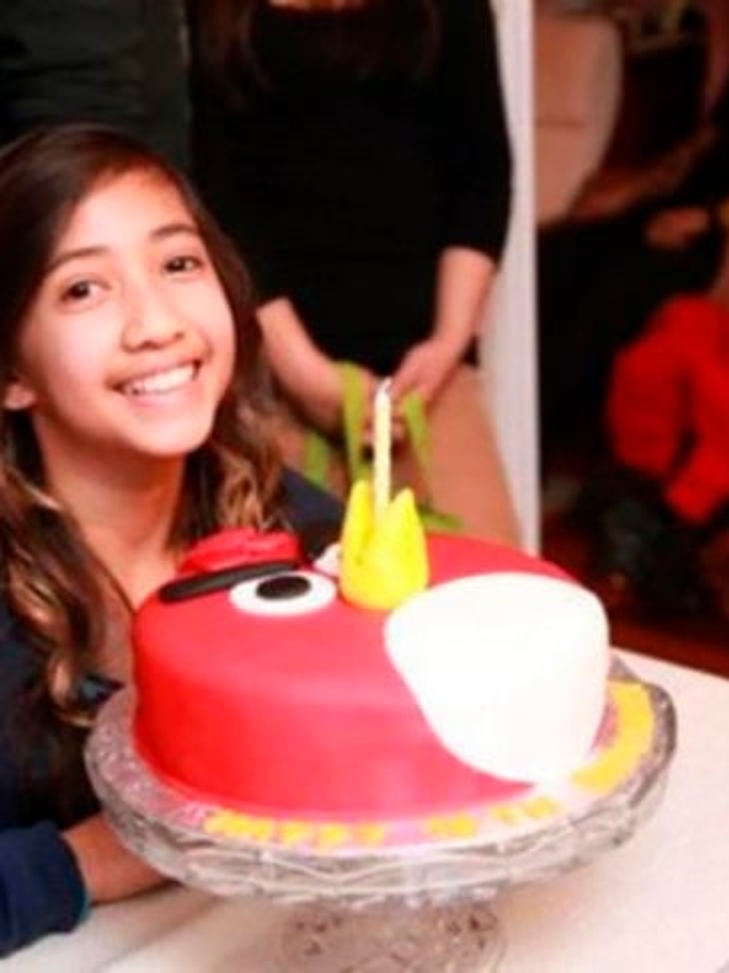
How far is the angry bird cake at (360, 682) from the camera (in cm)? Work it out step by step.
Endpoints: (134, 670), (607, 685)
Physical span ≈ 23.3 cm
Apparent span = √((607 − 134)² + (685 − 670)²) = 473 px
Focal length ≈ 1780 px
Depth = focal length × physical span ÷ apparent span = 1780 × 23.3 ÷ 473 = 87.7 cm
